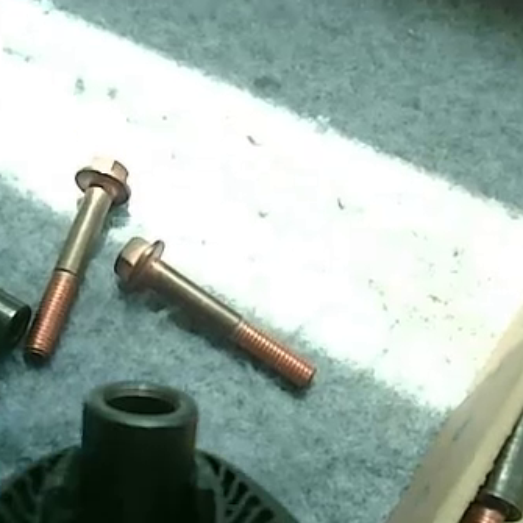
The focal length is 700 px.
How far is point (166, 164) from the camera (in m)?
0.266
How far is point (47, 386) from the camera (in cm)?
22.5
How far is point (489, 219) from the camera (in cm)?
26.6
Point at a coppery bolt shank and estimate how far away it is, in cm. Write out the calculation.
Location: (100, 180)
Opposite edges: (25, 346), (114, 162)
Size in the image = sqrt((114 - 25)^2 + (346 - 162)^2) = 204 px
Actual size: about 7.1 cm
Distance from the camera = focal length * actual size / size in the image = 700 * 7.1 / 204 = 24.4 cm
